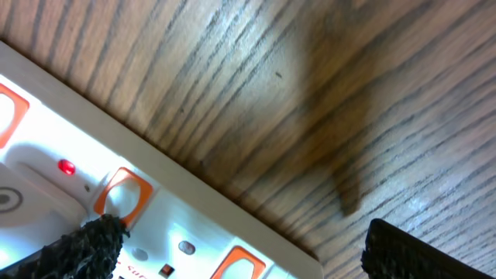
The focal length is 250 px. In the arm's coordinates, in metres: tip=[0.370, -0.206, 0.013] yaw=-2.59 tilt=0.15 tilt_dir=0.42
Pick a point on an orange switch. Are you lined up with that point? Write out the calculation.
Orange switch: at (124, 193)
Spot straight below the gripper: (251, 200)
Offset right in the picture ≈ -0.046 m
Offset up in the picture ≈ 0.013 m
Picture right, in the arm's axes = (cos(yaw), sin(yaw)) = (cos(-2.59), sin(-2.59)) = (-0.852, -0.524)
Picture up, in the arm's axes = (-sin(yaw), cos(yaw)) = (0.524, -0.852)
Move = offset right × picture right + offset up × picture up = -0.046 × (-0.852, -0.524) + 0.013 × (0.524, -0.852) = (0.046, 0.013) m
New position = tip + move = (0.370, -0.206) + (0.046, 0.013) = (0.416, -0.193) m
Length of the move = √(0.046² + 0.013²) = 0.048 m
Lined up (within 0.02 m)? 0.048 ≥ 0.02, so no
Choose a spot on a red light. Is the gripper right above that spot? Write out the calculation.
Red light: at (67, 167)
Spot straight below the gripper: (251, 200)
Offset right in the picture ≈ -0.067 m
Offset up in the picture ≈ 0.023 m
Picture right, in the arm's axes = (cos(yaw), sin(yaw)) = (cos(-2.59), sin(-2.59)) = (-0.852, -0.524)
Picture up, in the arm's axes = (-sin(yaw), cos(yaw)) = (0.524, -0.852)
Move = offset right × picture right + offset up × picture up = -0.067 × (-0.852, -0.524) + 0.023 × (0.524, -0.852) = (0.069, 0.016) m
New position = tip + move = (0.370, -0.206) + (0.069, 0.016) = (0.439, -0.190) m
Length of the move = √(0.069² + 0.016²) = 0.071 m
Lined up (within 0.02 m)? 0.071 ≥ 0.02, so no
